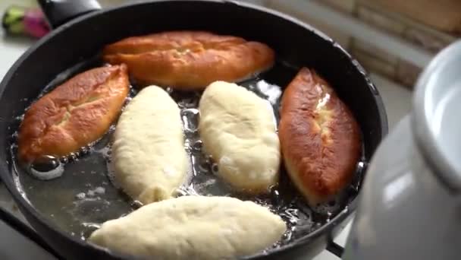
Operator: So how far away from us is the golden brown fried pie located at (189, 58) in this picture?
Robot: Roughly 73cm.
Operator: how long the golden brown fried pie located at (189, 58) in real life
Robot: Roughly 13cm at its longest.
